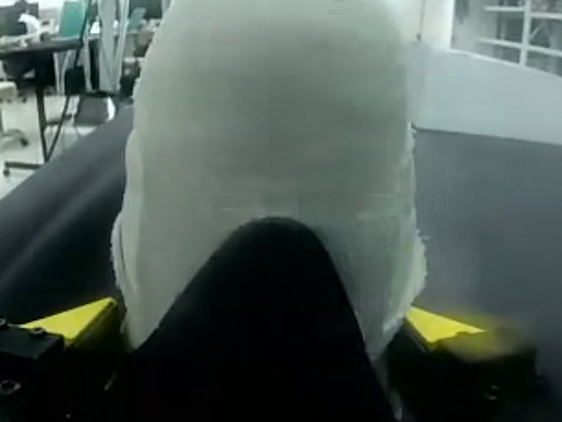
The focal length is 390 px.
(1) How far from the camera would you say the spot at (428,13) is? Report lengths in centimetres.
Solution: Around 420.7 centimetres.
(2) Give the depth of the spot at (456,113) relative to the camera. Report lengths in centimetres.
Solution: About 43.8 centimetres from the camera.
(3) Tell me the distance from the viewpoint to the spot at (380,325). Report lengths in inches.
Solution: I'd estimate 3.3 inches.
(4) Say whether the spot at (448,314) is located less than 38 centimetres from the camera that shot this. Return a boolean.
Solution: True
